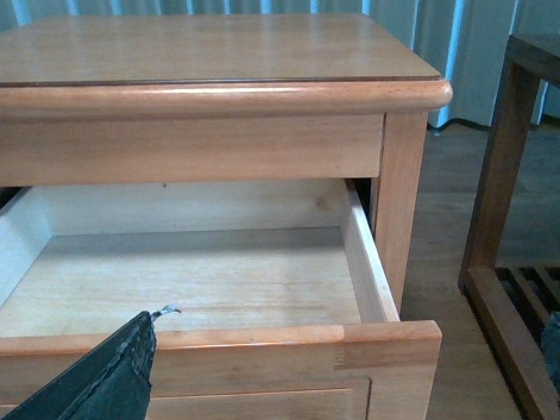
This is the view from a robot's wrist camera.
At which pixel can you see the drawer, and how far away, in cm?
(183, 284), 47cm
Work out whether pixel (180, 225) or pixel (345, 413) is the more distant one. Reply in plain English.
Between pixel (180, 225) and pixel (345, 413), the object deeper in the scene is pixel (180, 225).
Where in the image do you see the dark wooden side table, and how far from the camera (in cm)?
(504, 164), 76cm
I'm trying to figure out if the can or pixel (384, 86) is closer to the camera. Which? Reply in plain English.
This photo doesn't show any can.
